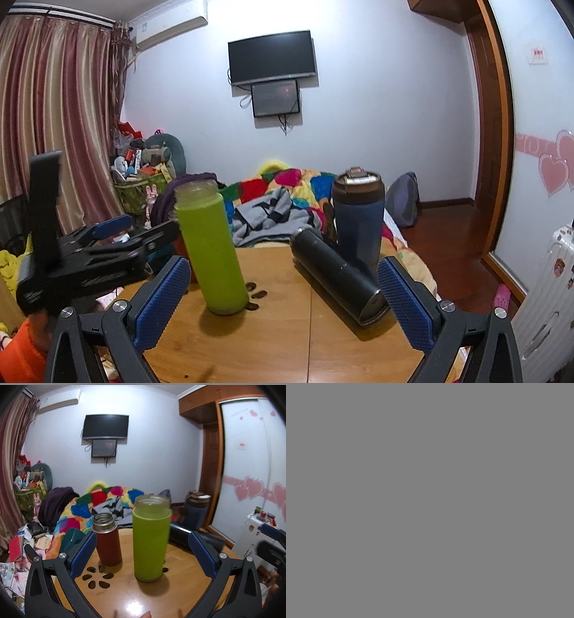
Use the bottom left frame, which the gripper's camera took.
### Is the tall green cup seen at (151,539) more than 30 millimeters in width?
Yes.

